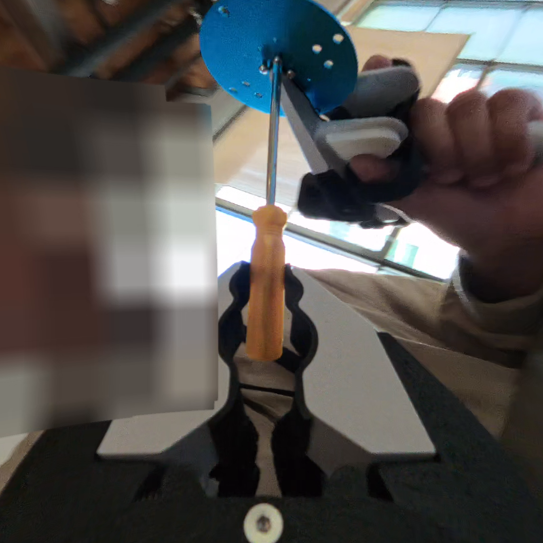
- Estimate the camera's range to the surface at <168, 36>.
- 8 feet
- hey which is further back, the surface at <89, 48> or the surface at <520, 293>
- the surface at <89, 48>
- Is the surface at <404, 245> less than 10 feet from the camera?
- yes
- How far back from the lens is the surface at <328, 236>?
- 7 feet
